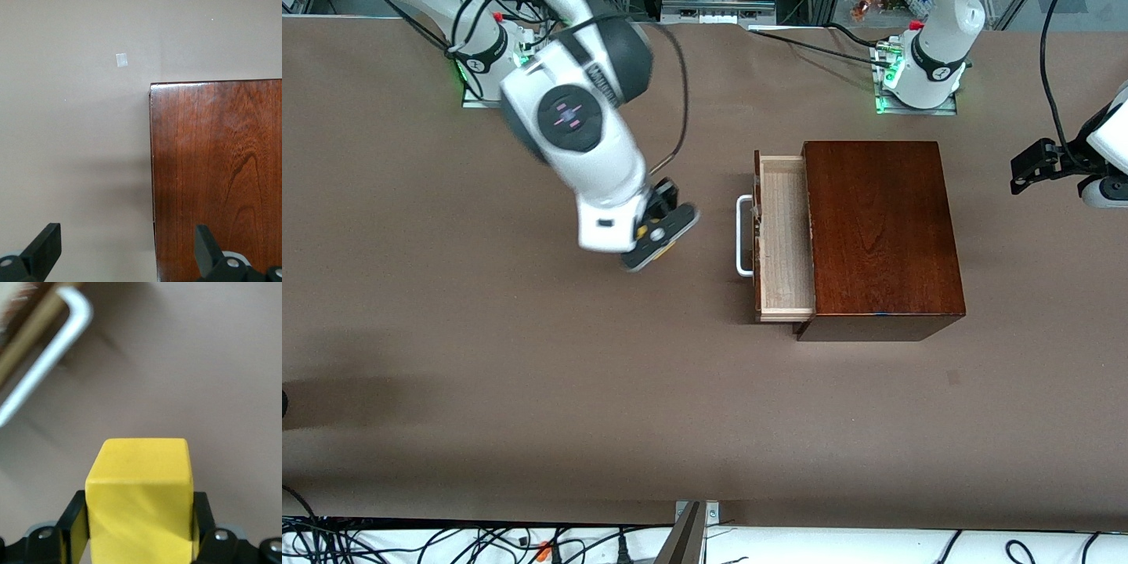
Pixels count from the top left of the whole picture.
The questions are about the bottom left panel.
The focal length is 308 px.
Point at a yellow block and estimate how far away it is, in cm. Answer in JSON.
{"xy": [139, 511], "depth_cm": 13.9}
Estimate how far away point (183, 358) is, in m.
0.414
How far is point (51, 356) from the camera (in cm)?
27.6
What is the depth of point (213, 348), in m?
0.407
